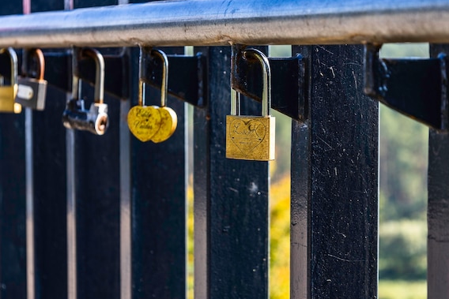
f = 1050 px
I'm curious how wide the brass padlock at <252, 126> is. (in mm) Around 37 millimetres across.
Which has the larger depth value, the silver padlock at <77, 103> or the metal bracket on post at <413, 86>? The silver padlock lies farther out.
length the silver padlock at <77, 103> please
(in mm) Best guess, 77 millimetres.
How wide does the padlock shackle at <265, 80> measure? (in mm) That'd be about 30 millimetres.
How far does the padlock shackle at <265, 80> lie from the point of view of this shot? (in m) 0.79 metres from the camera.
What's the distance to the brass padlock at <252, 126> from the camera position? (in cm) 82 centimetres from the camera.
